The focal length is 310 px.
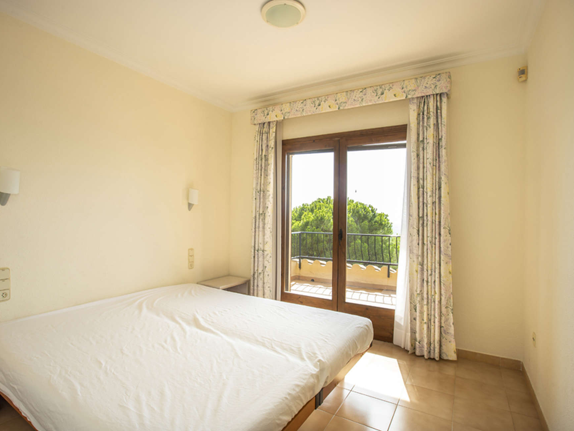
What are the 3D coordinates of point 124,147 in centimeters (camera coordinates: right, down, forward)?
(-153, -64, 285)

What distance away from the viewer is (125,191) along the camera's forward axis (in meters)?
2.86

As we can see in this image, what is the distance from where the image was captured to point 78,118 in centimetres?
250

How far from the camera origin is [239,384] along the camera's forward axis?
1.40 metres

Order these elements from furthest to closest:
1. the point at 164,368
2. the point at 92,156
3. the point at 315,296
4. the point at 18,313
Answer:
1. the point at 315,296
2. the point at 92,156
3. the point at 18,313
4. the point at 164,368

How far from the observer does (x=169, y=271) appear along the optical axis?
3.34 m

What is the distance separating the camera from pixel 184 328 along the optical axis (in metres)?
2.07

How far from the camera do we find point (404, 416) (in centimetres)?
203

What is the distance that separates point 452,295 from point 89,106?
361 centimetres

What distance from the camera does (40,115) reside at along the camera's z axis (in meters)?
2.27

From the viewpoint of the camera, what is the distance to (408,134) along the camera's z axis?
3.07 metres

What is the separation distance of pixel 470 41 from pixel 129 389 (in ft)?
11.1

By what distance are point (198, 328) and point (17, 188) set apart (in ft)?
5.12

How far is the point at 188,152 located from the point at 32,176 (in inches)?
62.0

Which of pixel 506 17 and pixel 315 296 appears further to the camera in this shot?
pixel 315 296

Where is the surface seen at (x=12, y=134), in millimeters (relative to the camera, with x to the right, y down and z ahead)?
(-1943, -570, 2122)

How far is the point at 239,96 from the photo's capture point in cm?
386

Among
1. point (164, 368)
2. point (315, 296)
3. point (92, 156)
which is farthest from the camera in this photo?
point (315, 296)

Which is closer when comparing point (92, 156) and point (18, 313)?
point (18, 313)

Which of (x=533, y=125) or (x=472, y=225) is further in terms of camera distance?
(x=472, y=225)

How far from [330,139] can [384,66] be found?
2.95 feet

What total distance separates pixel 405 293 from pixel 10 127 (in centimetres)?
351

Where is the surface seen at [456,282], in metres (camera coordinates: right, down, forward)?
(1.56, 0.61, 2.91)
